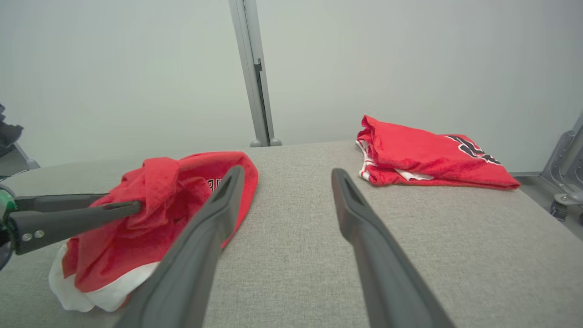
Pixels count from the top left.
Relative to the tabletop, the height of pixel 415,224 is zero centimetres.
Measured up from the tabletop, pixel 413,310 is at fifteen centimetres.
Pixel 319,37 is sixteen centimetres above the tabletop.
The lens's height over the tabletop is twenty-one centimetres.
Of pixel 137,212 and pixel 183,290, pixel 137,212 is lower.
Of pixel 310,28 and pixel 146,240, pixel 146,240 is lower.
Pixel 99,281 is four centimetres above the tabletop.
